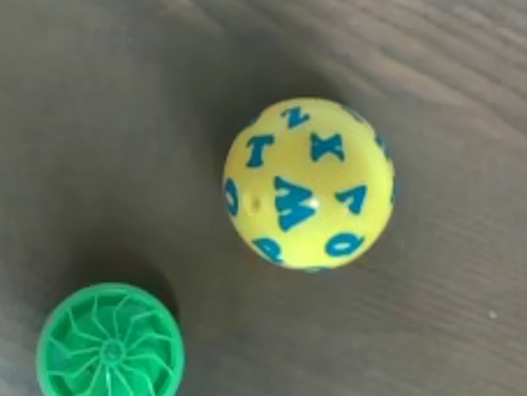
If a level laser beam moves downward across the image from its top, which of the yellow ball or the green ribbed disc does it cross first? the yellow ball
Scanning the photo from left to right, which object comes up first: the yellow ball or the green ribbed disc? the green ribbed disc
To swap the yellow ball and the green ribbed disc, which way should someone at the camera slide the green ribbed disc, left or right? right
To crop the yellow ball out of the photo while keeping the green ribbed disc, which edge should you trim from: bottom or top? top
